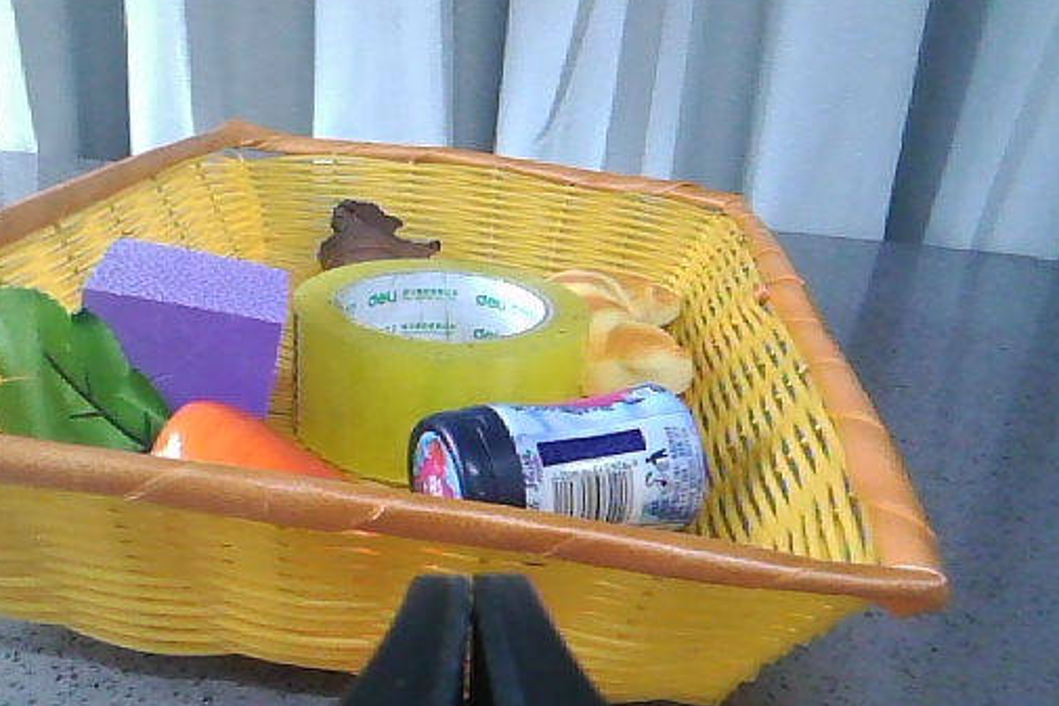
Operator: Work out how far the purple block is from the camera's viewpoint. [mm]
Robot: 319 mm
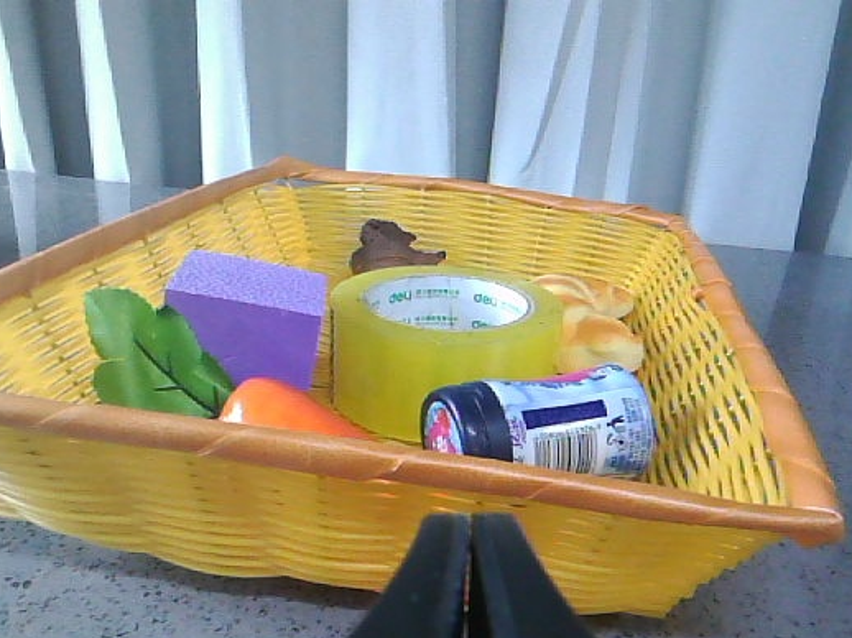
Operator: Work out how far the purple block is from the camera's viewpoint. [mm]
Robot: 319 mm
